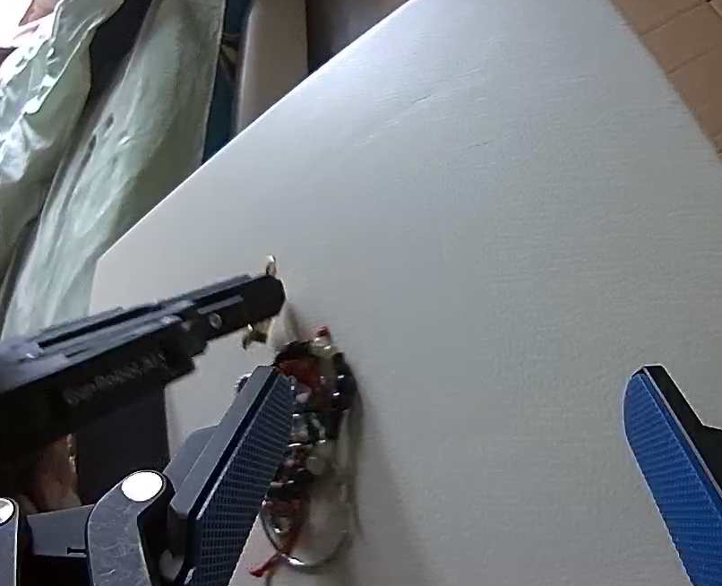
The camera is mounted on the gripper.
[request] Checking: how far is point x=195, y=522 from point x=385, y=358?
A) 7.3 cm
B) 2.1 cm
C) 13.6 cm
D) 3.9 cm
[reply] C
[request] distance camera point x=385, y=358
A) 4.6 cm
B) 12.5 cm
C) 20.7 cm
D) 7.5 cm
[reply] C
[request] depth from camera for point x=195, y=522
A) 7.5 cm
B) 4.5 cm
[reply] A
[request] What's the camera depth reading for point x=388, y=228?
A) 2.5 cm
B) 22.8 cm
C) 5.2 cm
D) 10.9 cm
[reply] B
